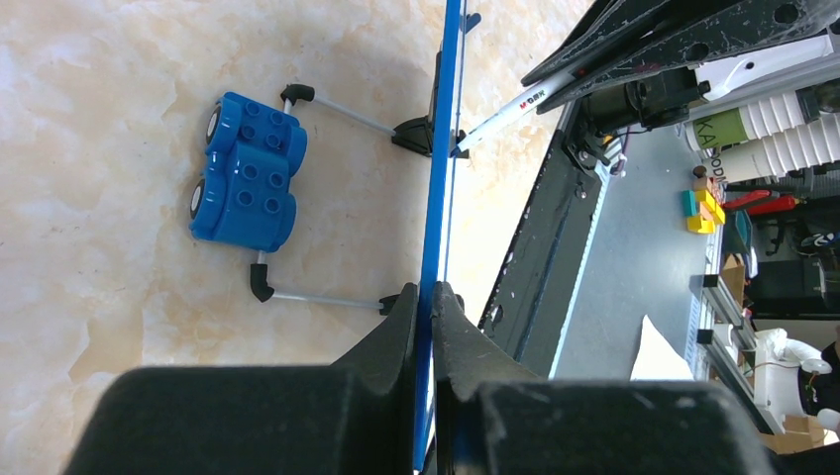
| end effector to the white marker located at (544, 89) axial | 125 mm |
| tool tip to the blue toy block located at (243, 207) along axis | 87 mm |
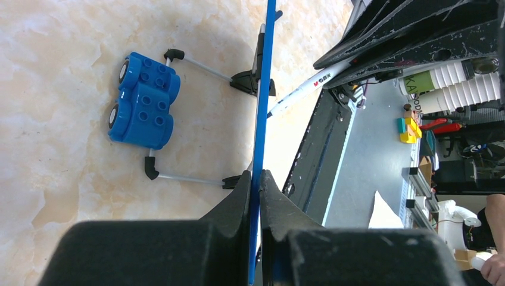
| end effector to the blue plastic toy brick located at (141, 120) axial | 88 mm |
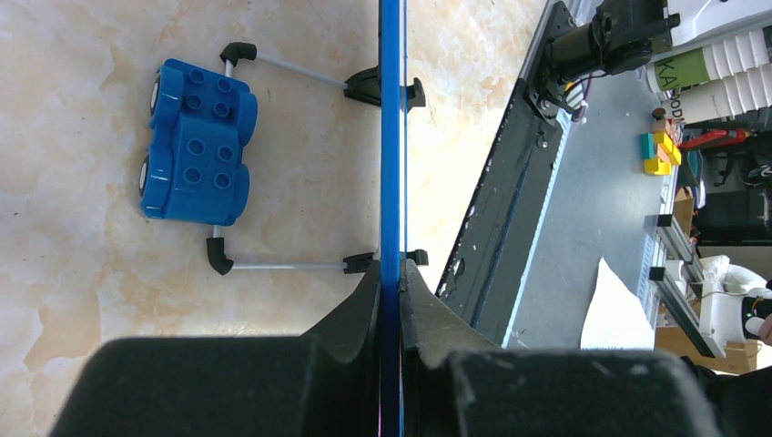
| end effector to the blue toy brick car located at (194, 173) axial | 77 mm |
